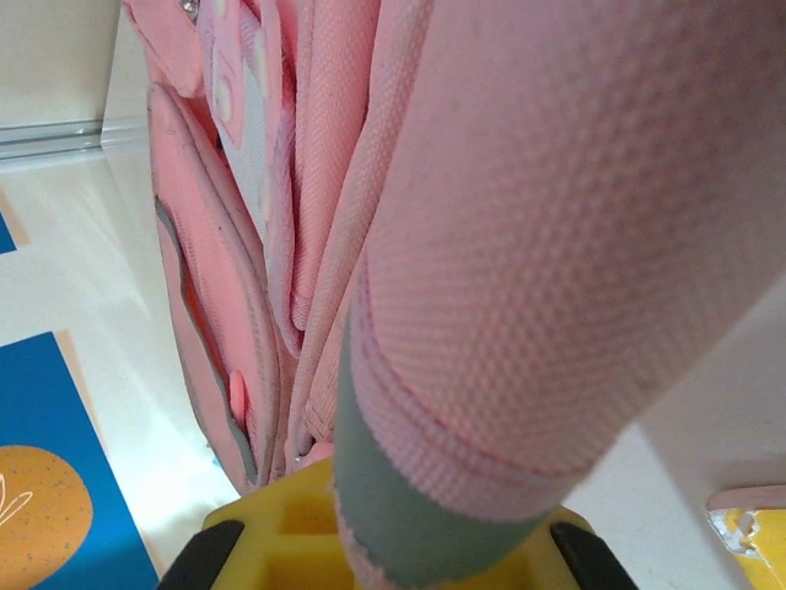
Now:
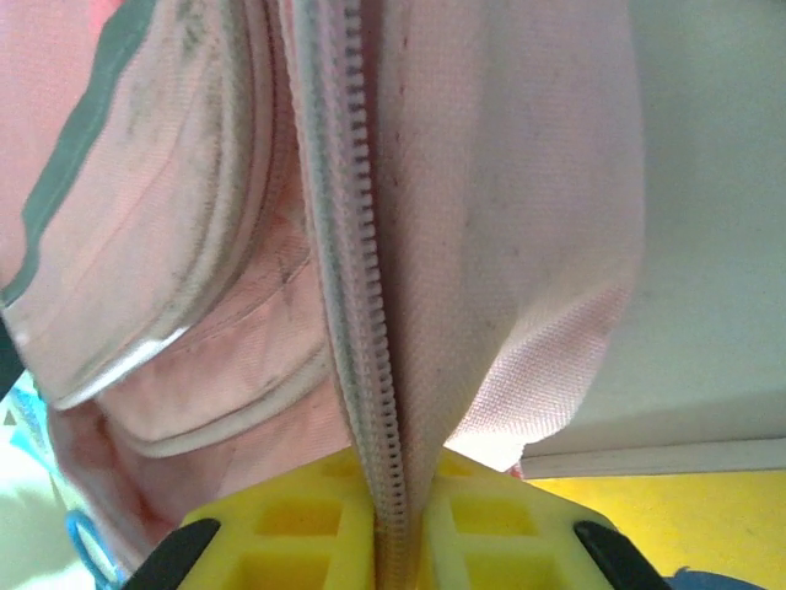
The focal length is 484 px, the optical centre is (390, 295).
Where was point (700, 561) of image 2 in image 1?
out of view
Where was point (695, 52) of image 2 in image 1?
out of view
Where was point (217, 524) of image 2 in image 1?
on the gripper
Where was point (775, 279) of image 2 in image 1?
out of view
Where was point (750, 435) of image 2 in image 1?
out of view
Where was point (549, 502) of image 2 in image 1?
on the gripper
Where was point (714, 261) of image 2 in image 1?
out of view
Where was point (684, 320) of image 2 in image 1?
out of view
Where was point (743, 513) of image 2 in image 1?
out of view
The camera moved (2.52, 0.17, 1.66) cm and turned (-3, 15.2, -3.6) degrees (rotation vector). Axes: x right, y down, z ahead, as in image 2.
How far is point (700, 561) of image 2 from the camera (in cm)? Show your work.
Same point in image 1: out of view, so can't triangulate
Depth by eye ~ 11.5 cm
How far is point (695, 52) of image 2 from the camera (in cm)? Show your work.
Same point in image 1: out of view, so can't triangulate
Depth by eye ~ 9.5 cm
